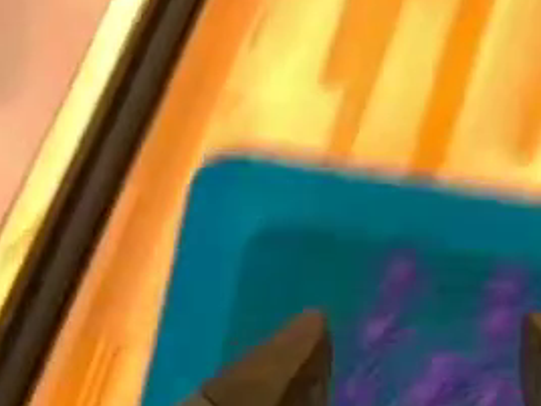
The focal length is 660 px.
| closer to viewer the spot at (x=267, y=3) vs the spot at (x=305, y=346) | The spot at (x=305, y=346). |
| closer to viewer the Halloween decoration at (x=437, y=382) vs the spot at (x=233, y=77) | The Halloween decoration at (x=437, y=382). |
| depth of the spot at (x=25, y=217) | 314 mm. |
| the spot at (x=396, y=293) depth value | 292 mm. |
